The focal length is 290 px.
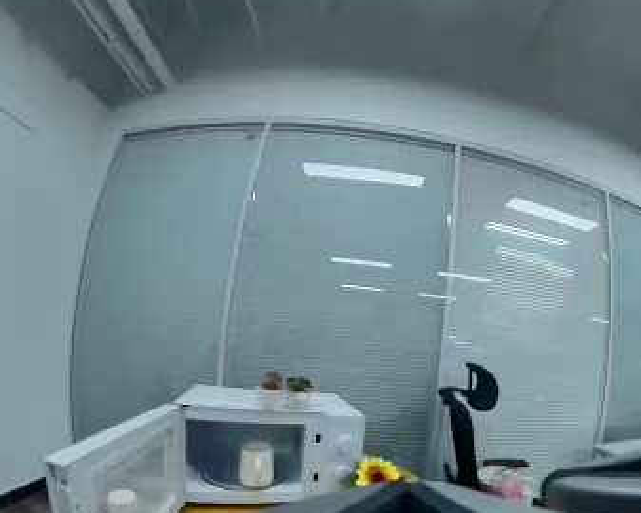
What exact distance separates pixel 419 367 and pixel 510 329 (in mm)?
544

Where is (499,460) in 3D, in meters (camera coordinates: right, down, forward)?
(0.855, 1.002, 0.988)

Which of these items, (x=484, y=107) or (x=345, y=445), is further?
(x=484, y=107)

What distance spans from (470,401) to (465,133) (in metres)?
1.584

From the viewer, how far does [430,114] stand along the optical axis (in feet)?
5.653

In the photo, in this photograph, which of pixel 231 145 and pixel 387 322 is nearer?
pixel 387 322

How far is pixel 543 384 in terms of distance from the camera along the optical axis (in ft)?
3.626

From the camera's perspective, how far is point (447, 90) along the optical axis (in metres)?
1.792

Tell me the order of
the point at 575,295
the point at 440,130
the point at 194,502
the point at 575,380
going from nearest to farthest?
the point at 194,502, the point at 575,380, the point at 575,295, the point at 440,130

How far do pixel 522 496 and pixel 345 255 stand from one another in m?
1.356

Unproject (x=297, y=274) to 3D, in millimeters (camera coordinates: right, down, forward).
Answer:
(-114, 87, 1482)

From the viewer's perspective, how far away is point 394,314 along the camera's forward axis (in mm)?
1349

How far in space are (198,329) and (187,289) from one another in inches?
8.62

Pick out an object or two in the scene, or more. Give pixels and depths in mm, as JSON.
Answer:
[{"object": "cup", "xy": [253, 464], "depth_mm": 571}]

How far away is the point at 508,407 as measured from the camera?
1.099 m

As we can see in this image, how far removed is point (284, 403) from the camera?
63.3 cm

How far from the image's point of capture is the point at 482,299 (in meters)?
1.306

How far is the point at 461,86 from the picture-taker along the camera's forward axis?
1800mm
